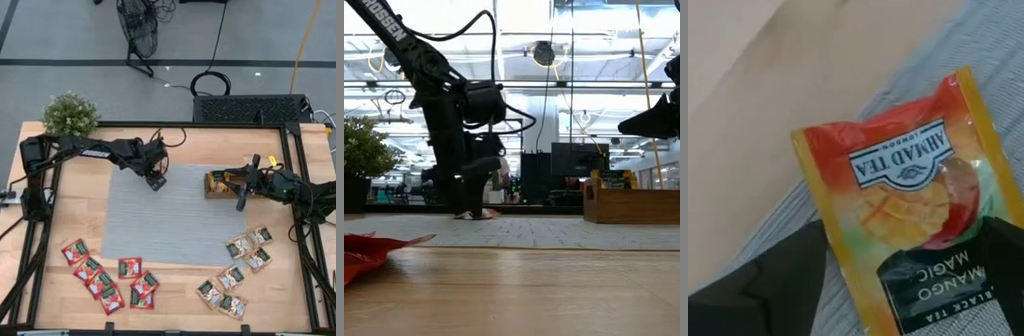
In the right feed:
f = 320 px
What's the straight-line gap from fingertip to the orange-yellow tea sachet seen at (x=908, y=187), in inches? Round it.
approximately 1 inch

